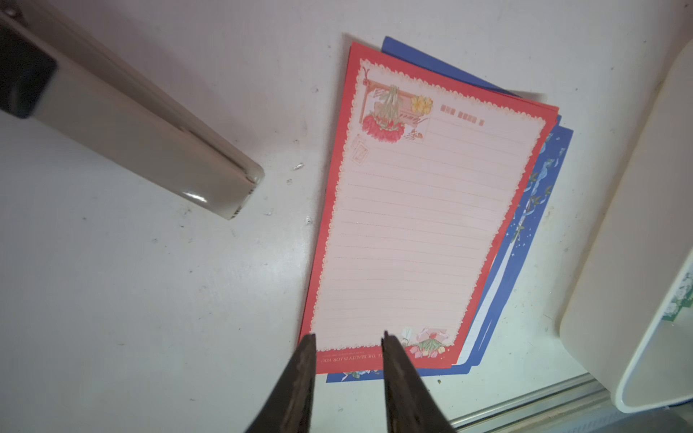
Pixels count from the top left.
Say which is more distant from the camera: point (278,293) or the grey stapler seen at (150,150).
A: the grey stapler seen at (150,150) B: point (278,293)
B
Tell me the distance from the viewpoint to the red-bordered sheet seen at (419,224).
A: 20cm B: 52cm C: 33cm
A
how far is the grey stapler seen at (150,150) from the red-bordered sheet seen at (419,224) in real life
A: 32cm B: 18cm C: 56cm
B
Tell me the distance from the viewpoint to point (83,210).
A: 14cm B: 31cm C: 66cm D: 142cm
A
How distant is point (278,293) from point (624,326)?
A: 31cm B: 7cm C: 14cm
A
What's the depth to point (425,97)?
A: 17cm B: 24cm
A
Which is nearest the camera out of point (346,183) and point (624,326)?
A: point (624,326) B: point (346,183)
B
hey which is further back, point (188,23) or point (584,242)
A: point (584,242) B: point (188,23)
A
